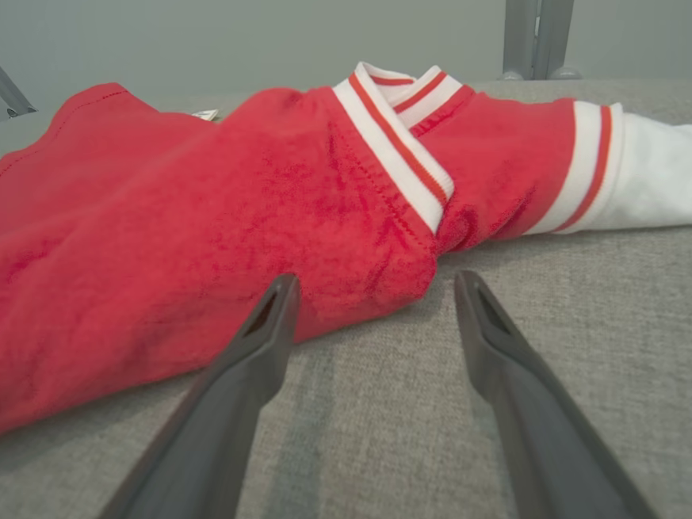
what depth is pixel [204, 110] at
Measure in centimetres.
About 28.1 cm.

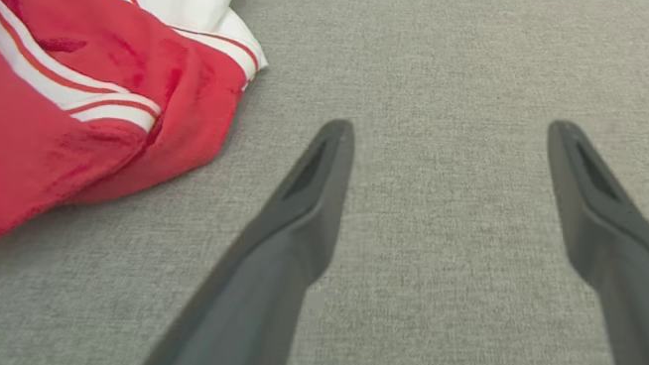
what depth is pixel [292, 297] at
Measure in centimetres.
About 8.2 cm.

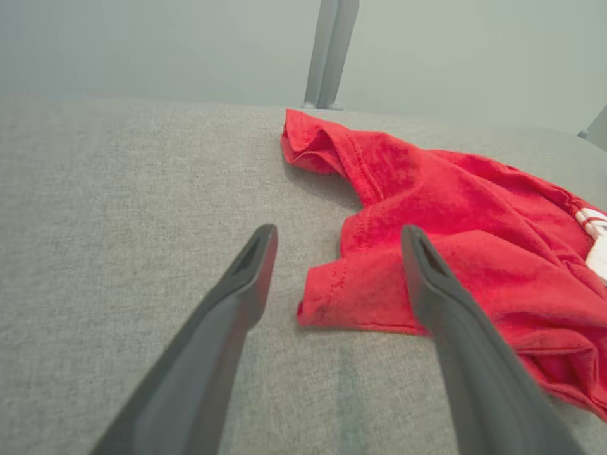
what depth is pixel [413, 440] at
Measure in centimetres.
About 13.3 cm.

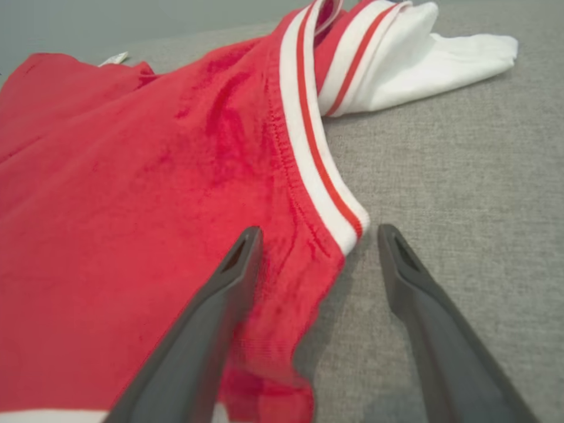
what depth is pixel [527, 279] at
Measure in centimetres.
About 8.7 cm.

